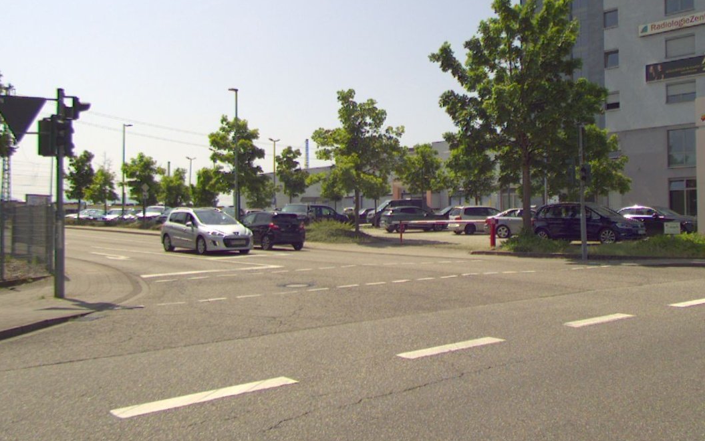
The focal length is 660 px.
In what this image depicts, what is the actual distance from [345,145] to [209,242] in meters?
11.1

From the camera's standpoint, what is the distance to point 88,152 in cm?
5692

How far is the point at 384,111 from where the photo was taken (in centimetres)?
3106

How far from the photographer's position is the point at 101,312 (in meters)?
9.63

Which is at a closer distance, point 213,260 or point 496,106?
point 213,260

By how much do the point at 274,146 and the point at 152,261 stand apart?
40391mm

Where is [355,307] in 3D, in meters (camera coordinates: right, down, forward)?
(0.06, 1.24, 9.89)

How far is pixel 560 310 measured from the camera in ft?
31.4

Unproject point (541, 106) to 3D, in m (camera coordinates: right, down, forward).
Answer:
(6.28, -3.66, 21.72)

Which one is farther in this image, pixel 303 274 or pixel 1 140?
pixel 1 140

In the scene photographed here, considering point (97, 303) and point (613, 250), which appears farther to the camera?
point (613, 250)

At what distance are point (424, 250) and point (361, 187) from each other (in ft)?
20.2

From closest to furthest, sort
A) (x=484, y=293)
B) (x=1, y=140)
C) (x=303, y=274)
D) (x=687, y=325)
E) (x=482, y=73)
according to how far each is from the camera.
(x=687, y=325)
(x=484, y=293)
(x=303, y=274)
(x=1, y=140)
(x=482, y=73)

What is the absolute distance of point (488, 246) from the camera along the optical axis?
2457cm

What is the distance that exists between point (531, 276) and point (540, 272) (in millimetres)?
1367

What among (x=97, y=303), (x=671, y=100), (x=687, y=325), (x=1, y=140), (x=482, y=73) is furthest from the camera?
(x=671, y=100)

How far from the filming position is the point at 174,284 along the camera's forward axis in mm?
13462

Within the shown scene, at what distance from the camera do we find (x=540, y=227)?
25297 millimetres

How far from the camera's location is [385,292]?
1155 centimetres

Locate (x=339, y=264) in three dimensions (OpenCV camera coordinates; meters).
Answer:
(-0.31, 1.11, 17.33)

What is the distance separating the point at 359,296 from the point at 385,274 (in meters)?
3.45

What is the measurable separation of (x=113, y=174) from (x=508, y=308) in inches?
1882

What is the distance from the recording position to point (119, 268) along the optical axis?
17496 millimetres
